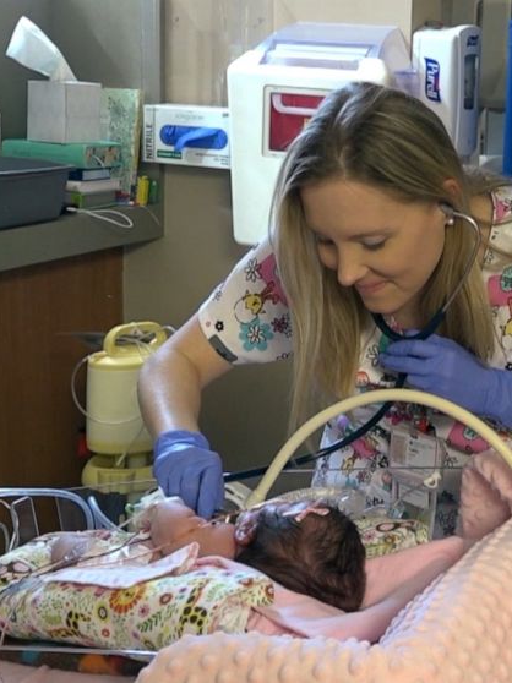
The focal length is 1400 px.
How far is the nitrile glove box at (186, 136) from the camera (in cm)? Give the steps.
Edges: (141, 136), (229, 136)
True span ≈ 18.5 cm
Apparent span = 229 - 141 = 88 px
Depth = focal length · true span / apparent span = 1400 · 18.5 / 88 = 294.3 cm
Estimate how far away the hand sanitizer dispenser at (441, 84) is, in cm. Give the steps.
Edges: (466, 24), (466, 159)
True span ≈ 25.4 cm
Apparent span = 159 - 24 = 135 px
Depth = focal length · true span / apparent span = 1400 · 25.4 / 135 = 263.4 cm
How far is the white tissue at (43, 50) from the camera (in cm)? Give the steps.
Edges: (10, 37), (77, 81)
True span ≈ 16.9 cm
Apparent span = √((77 - 10)² + (81 - 37)²) = 80 px
Depth = focal length · true span / apparent span = 1400 · 16.9 / 80 = 295.7 cm
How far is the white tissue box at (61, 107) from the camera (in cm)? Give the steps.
Edges: (27, 113), (105, 113)
True span ≈ 16.8 cm
Apparent span = 105 - 27 = 78 px
Depth = focal length · true span / apparent span = 1400 · 16.8 / 78 = 301.5 cm
